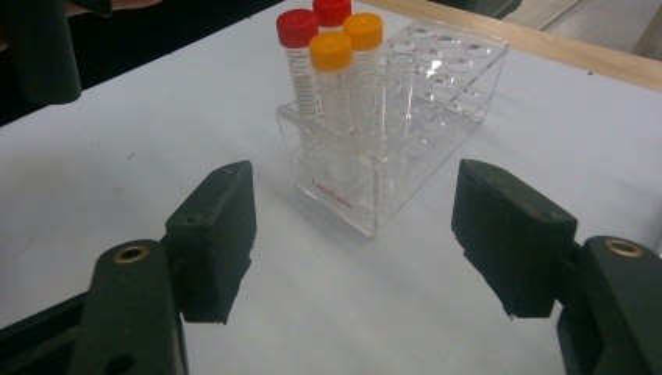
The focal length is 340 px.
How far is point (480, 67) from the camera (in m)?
0.23
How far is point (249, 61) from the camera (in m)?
0.40
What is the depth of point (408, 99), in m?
0.21
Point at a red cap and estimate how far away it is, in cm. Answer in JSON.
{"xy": [297, 21], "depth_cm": 16.8}
